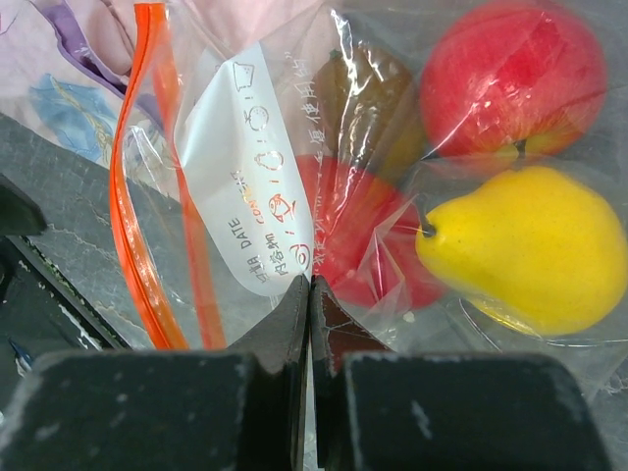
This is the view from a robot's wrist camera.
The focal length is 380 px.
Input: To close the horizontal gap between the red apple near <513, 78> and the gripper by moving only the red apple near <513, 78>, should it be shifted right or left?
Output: left
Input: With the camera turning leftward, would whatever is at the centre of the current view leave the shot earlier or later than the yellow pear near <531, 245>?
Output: later
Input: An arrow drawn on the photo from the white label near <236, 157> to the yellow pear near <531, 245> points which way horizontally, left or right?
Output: right
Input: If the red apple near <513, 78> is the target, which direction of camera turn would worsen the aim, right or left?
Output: left
